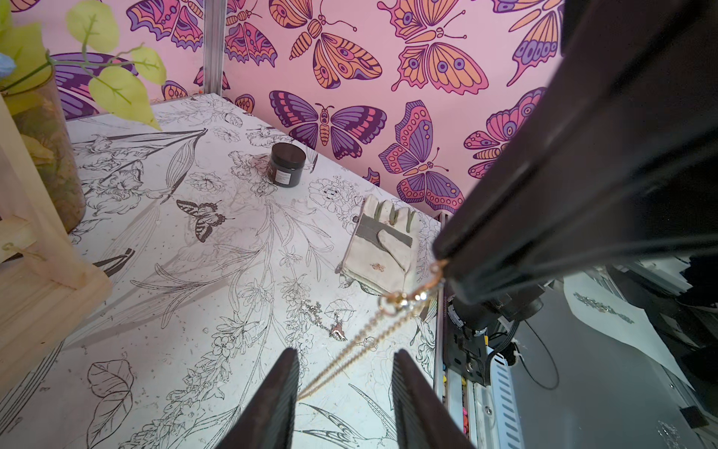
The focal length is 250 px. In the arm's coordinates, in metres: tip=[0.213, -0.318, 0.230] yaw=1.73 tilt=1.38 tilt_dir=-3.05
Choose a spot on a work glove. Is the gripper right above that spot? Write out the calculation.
Work glove: pixel (384, 241)
Where the gripper would land: below the image
Gap right in the image ≈ 0.154 m
Gap up in the image ≈ 0.328 m
Image right, in the arm's axes = (cos(yaw), sin(yaw)) = (cos(1.73), sin(1.73)) = (-0.159, 0.987)
Image up, in the arm's axes = (-sin(yaw), cos(yaw)) = (-0.987, -0.159)
Move = gap right × image right + gap up × image up = 0.154 × (-0.159, 0.987) + 0.328 × (-0.987, -0.159) = (-0.348, 0.100) m
Target = tip + move = (0.213, -0.318) + (-0.348, 0.100) = (-0.135, -0.218) m
Distance to move = √((-0.348)² + 0.100²) = 0.362 m
Lined up (within 0.02 m)? 0.362 ≥ 0.02, so no
